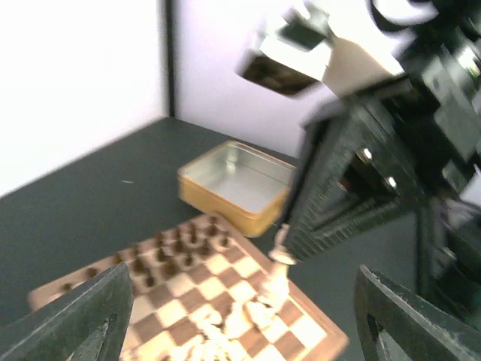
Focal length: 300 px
The planar move that aligns the end effector with the board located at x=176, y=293 is 9.0 cm left and 22.6 cm down.
The axial distance from the jaws to the board is 21.2 cm.
